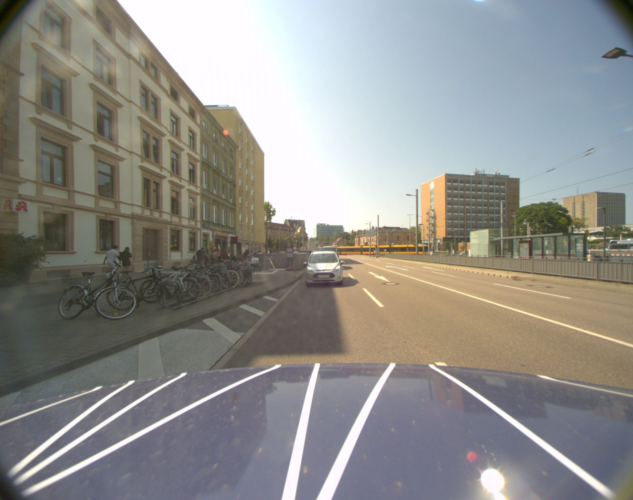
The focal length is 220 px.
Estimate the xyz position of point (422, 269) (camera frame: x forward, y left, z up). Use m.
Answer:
(18.63, -8.75, -1.44)

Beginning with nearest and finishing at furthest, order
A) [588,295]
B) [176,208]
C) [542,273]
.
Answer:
1. [588,295]
2. [542,273]
3. [176,208]

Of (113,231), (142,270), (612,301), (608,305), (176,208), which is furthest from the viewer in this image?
(176,208)

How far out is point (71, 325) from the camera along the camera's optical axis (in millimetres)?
4648

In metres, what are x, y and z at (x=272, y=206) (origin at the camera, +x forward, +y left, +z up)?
(65.40, 13.41, 13.63)

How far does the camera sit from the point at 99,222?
1317 centimetres

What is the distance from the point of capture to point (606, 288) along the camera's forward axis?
866 centimetres

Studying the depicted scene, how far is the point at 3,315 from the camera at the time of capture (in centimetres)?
588

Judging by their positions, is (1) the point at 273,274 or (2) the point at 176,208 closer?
(1) the point at 273,274

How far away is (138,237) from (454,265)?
25.5 meters

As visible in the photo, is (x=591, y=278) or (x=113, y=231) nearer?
(x=591, y=278)

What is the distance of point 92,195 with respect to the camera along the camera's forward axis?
1267 centimetres

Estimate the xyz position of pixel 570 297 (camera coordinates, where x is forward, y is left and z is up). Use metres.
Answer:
(7.83, -8.91, -1.57)

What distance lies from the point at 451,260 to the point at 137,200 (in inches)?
991

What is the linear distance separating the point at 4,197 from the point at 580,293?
76.2ft

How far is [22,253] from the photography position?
862 centimetres

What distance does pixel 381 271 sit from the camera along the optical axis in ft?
53.5

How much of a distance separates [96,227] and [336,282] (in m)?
14.3

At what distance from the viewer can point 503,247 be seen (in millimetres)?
27224

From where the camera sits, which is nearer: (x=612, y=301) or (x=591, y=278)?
(x=612, y=301)

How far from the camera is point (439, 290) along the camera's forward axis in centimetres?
859

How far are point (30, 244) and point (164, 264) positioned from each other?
9.11 metres

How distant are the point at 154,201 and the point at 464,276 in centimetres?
2338
